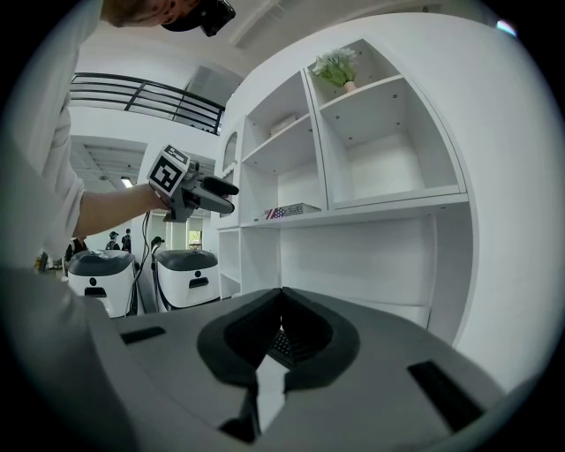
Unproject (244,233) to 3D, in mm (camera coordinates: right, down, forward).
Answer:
(-171, 40, 577)

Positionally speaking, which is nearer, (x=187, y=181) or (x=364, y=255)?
(x=187, y=181)

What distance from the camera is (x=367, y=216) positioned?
306mm

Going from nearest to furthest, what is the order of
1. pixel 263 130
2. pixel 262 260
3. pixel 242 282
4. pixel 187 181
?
pixel 187 181, pixel 242 282, pixel 262 260, pixel 263 130

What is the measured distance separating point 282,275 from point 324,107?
29.79 inches

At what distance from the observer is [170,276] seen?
773 millimetres

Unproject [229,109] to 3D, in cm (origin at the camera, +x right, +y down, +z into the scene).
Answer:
(-83.5, -182.0, 164.7)

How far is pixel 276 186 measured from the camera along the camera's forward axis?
75.6 cm

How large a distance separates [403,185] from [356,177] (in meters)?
0.17

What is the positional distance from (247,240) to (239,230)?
5.7 cm

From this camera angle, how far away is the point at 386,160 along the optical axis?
0.39 m

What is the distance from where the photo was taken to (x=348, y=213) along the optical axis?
0.27 m

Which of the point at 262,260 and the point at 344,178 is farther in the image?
the point at 262,260

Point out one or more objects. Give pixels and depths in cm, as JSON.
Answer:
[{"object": "book", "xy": [291, 211], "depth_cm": 39.0}]

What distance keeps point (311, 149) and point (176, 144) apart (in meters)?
1.95

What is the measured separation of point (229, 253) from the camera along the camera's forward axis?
2.554ft

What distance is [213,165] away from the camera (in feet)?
6.40

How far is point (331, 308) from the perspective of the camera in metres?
0.07
